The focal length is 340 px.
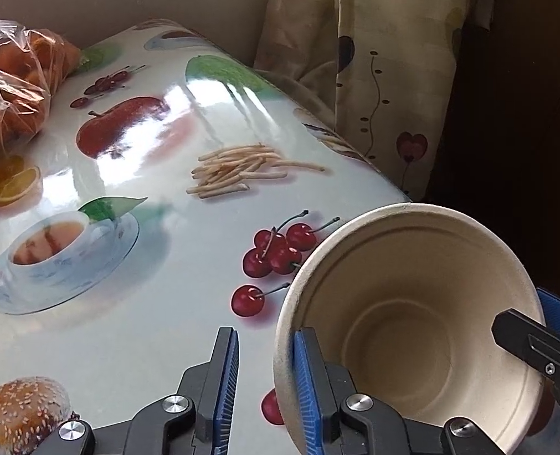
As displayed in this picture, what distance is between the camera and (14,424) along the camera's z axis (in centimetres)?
10.8

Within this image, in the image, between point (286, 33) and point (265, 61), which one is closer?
point (286, 33)

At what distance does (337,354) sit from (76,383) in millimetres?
129

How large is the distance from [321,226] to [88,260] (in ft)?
0.464

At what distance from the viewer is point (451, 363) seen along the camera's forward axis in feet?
0.501

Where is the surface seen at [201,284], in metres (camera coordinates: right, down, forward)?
(-0.042, 0.030, 0.179)

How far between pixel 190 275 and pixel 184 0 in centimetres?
45.7

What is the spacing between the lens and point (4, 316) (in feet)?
0.465

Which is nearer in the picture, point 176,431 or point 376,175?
point 176,431

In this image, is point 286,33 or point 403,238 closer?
point 403,238

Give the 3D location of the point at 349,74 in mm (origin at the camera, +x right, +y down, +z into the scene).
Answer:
(81, -176, 359)

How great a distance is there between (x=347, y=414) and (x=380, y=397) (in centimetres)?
9.3

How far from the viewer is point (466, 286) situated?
0.152m

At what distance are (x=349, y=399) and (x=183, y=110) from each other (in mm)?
255

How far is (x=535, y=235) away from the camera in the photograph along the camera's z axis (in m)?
0.668

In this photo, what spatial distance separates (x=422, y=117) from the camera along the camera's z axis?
38.4 cm

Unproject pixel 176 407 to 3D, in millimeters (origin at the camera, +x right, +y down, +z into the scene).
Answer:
(-26, 45, 74)

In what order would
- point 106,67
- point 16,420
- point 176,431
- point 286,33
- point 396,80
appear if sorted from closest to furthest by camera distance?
point 176,431 < point 16,420 < point 106,67 < point 396,80 < point 286,33

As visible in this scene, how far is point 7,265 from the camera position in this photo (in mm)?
160

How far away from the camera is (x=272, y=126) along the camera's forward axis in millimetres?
261

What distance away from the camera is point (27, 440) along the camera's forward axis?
0.106 metres

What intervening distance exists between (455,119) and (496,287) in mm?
751

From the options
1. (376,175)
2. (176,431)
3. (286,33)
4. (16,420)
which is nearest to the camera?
(176,431)
